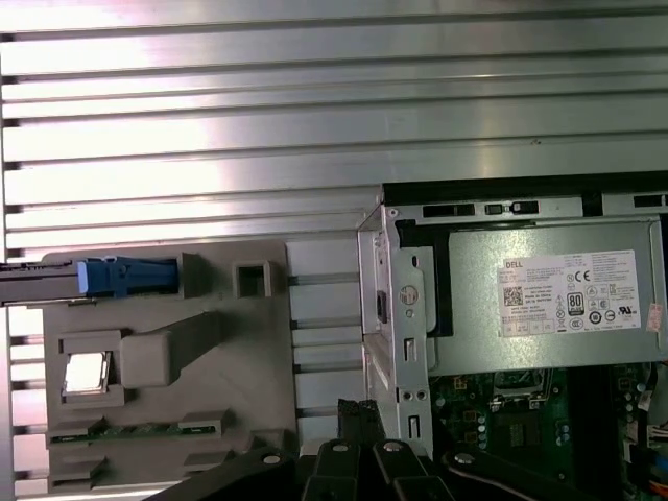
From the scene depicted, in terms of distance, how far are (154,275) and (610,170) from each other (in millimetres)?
408

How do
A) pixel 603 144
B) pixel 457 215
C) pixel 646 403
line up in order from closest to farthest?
pixel 457 215
pixel 646 403
pixel 603 144

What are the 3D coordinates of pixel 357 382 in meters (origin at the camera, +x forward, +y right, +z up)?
(0.372, 0.021, -0.115)

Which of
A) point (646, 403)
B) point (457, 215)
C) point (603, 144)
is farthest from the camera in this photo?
point (603, 144)

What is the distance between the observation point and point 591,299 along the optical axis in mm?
220

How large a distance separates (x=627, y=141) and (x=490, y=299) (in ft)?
0.944

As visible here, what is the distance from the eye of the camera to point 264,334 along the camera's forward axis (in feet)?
1.208

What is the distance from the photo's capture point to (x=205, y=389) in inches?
14.34

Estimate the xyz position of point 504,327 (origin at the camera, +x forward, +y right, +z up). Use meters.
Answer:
(0.219, 0.091, -0.038)

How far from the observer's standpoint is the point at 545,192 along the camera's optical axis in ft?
0.692

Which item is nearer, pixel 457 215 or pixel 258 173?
pixel 457 215

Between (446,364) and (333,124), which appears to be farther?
(333,124)

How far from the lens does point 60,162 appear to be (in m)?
0.375

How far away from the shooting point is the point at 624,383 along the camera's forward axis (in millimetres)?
354

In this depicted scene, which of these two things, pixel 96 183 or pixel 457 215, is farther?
pixel 96 183

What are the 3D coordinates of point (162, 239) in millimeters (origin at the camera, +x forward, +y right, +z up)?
(374, -156, 14)

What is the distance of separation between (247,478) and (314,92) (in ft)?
1.142

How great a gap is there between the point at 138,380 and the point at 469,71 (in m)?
0.372

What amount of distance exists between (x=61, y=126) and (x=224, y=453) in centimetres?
33.0

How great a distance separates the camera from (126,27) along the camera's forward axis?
379mm

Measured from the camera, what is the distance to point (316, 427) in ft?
1.211

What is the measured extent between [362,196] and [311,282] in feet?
0.298

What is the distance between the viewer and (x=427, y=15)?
0.385 metres
